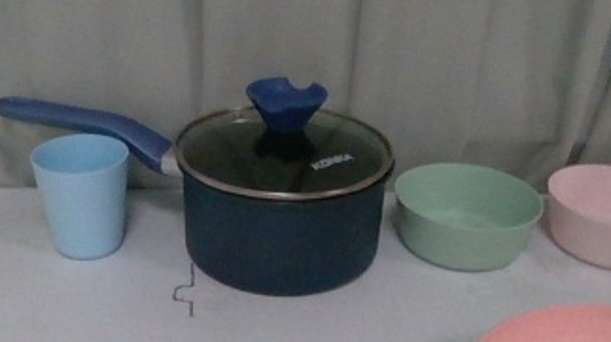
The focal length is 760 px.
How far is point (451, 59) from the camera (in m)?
0.62
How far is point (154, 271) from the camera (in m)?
0.60
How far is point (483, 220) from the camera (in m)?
0.66
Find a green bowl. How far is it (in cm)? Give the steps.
Position in the image: (473, 235)
Endpoints: (398, 217), (540, 217)
Size in the image = 540 - 398 = 142 px
Real size ≈ 11.2 cm
Distance = focal length × real size / size in the image = 760 × 11.2 / 142 = 59.9 cm
